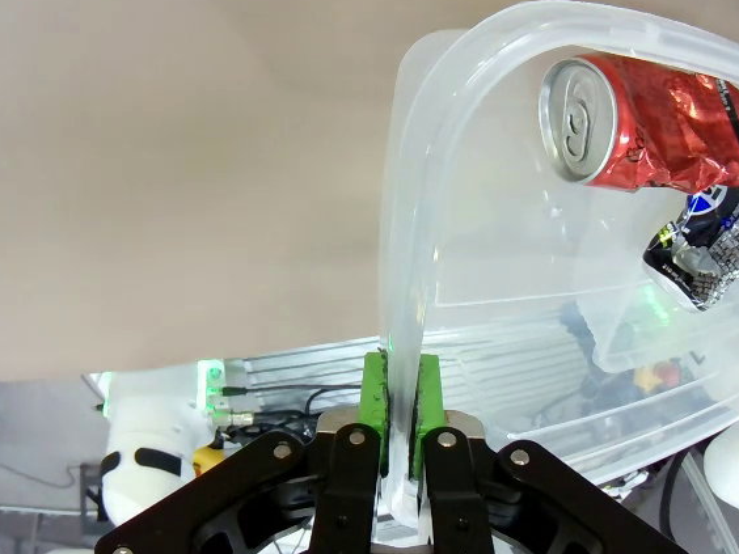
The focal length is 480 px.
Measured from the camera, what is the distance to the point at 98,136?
0.280 m

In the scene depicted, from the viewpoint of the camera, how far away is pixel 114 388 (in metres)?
0.553

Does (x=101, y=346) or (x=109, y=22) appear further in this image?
(x=101, y=346)

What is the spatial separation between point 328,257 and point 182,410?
320 millimetres

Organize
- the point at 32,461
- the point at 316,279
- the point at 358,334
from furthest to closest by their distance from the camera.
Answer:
the point at 32,461 → the point at 358,334 → the point at 316,279

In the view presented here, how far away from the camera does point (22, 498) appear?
2377mm

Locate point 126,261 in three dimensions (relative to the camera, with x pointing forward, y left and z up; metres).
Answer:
(0.349, 0.196, 0.012)

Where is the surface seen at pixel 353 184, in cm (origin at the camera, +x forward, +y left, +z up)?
(34.2, 1.2, 6.8)

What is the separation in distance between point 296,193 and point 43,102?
19.7 cm

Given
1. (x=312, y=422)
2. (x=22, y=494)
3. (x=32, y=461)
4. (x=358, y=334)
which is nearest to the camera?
(x=358, y=334)

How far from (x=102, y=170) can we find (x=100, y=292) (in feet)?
0.389

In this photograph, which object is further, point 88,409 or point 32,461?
point 32,461

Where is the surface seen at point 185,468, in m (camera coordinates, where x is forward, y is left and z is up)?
(0.500, 0.216, -0.225)

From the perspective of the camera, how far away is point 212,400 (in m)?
0.609

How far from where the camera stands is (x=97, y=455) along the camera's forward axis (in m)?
2.090

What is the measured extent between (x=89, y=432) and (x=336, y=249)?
2.225m

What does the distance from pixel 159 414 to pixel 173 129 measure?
0.375m

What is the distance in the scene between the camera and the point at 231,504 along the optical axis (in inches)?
3.67

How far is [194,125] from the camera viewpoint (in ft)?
0.954

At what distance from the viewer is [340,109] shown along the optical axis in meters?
0.303

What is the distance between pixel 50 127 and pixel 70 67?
0.155 ft

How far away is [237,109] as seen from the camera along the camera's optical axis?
29.0cm
